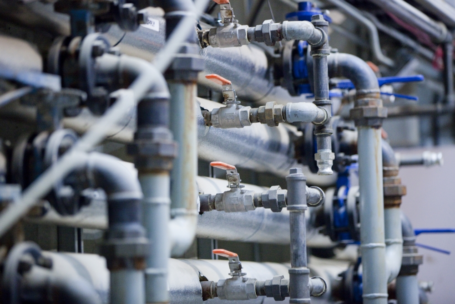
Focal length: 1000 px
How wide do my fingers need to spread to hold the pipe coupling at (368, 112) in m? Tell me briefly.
The pipe coupling at (368, 112): about 0.10 m.
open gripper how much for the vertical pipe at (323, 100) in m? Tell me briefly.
0.05 m wide.
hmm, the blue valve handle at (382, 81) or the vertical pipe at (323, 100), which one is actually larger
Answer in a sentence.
It's the vertical pipe.
